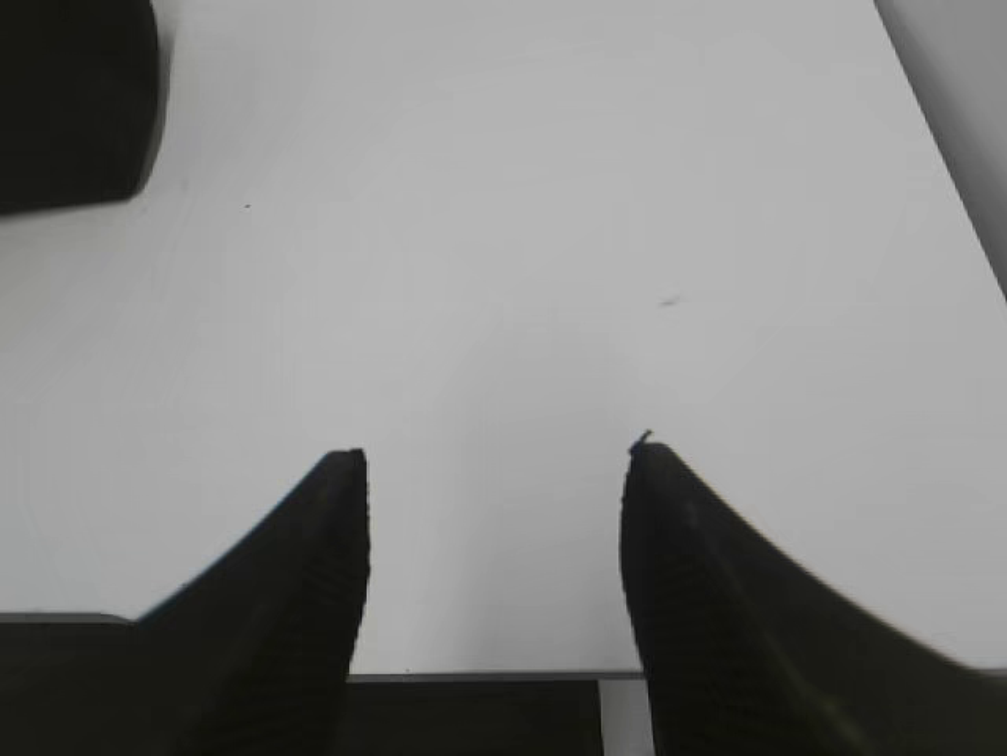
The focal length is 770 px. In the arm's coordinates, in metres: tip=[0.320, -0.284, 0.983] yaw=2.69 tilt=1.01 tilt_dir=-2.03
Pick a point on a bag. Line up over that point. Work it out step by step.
Bag: pixel (73, 101)
Where the gripper would land: (488, 716)
Offset right in the picture ≈ -0.199 m
Offset up in the picture ≈ 0.268 m
Picture right, in the arm's axes = (cos(yaw), sin(yaw)) = (cos(2.69), sin(2.69)) = (-0.900, 0.436)
Picture up, in the arm's axes = (-sin(yaw), cos(yaw)) = (-0.436, -0.900)
Move = offset right * picture right + offset up * picture up = -0.199 * (-0.900, 0.436) + 0.268 * (-0.436, -0.900) = (0.062, -0.328) m
Goal = tip + move = (0.320, -0.284) + (0.062, -0.328) = (0.382, -0.612) m
Length of the move = sqrt(0.062^2 + (-0.328)^2) = 0.334 m
Lined up already (within 0.02 m)? 0.334 >= 0.02, so no
